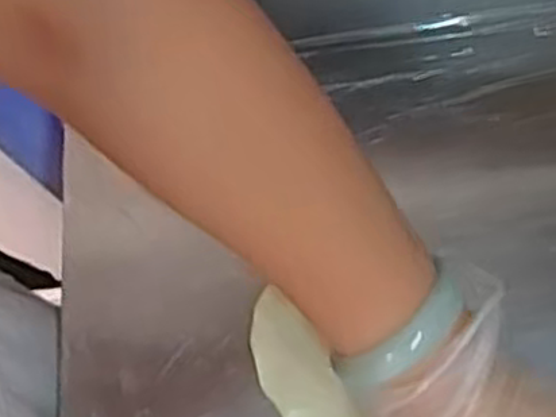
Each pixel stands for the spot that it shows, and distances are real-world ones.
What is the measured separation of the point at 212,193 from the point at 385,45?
0.894 ft

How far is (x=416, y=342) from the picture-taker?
0.322 m

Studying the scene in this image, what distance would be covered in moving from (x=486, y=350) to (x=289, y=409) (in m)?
0.146

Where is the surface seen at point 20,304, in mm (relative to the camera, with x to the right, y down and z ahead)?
(-142, 54, 523)

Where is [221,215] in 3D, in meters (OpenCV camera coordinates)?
(-0.017, 0.002, 0.277)

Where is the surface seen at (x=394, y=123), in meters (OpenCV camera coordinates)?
(0.066, -0.048, 0.501)

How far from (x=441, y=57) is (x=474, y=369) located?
0.225m

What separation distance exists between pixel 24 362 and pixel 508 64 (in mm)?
306

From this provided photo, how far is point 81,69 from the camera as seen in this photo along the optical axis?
0.802ft

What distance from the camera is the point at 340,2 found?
0.664 meters

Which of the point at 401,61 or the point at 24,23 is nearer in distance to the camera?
the point at 24,23

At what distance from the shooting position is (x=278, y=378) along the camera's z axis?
0.460m

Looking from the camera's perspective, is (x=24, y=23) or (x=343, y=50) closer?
(x=24, y=23)

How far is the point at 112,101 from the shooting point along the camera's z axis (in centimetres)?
25.1

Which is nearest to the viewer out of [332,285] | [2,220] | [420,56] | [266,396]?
[332,285]

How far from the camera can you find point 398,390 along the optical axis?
0.331 m

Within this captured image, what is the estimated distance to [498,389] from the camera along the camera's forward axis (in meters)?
0.356

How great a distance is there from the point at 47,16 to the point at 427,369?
0.585 ft

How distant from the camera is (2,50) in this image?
0.245m

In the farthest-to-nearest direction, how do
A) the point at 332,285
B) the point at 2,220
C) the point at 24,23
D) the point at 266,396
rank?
the point at 2,220 > the point at 266,396 > the point at 332,285 > the point at 24,23

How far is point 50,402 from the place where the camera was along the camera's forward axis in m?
0.497
